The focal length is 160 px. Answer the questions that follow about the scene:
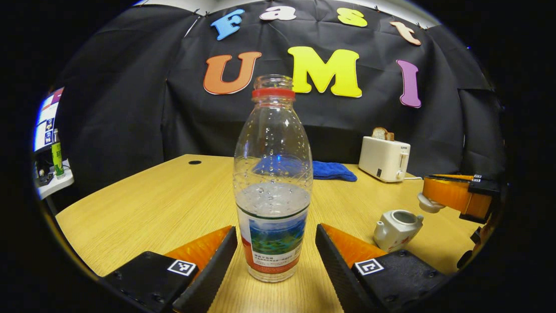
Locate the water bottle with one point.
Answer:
[273,180]

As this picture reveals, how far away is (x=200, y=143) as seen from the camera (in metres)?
0.73

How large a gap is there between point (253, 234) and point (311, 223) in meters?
0.17

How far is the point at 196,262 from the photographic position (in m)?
0.07

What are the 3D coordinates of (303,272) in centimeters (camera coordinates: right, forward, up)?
(2.9, 13.9, -15.3)

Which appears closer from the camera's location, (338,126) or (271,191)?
(271,191)

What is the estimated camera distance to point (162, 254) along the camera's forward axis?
5.16 inches

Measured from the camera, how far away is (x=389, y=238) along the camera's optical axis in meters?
0.15

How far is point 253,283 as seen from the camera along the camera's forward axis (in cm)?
12.1

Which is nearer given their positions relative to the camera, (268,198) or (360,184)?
(268,198)

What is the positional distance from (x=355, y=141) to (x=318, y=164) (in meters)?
0.26

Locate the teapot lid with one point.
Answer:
[430, 206]

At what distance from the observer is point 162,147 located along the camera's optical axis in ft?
2.38

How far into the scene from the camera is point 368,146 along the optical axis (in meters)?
0.55

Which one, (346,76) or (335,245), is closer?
(335,245)

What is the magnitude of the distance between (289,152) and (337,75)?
2.331 ft

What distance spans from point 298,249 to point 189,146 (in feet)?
2.64

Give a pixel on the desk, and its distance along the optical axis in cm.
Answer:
(160, 209), 23.6 cm

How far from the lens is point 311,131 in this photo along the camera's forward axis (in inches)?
25.85

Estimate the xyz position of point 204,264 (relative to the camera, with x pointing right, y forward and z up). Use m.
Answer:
(-0.047, 0.073, -0.077)
